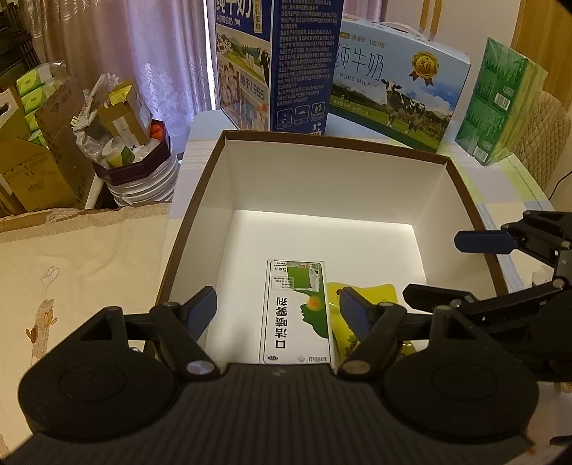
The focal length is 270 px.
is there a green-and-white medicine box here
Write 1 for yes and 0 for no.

1

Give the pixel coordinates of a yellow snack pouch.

[379, 293]

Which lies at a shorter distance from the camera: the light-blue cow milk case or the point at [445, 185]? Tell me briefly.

Should be the point at [445, 185].

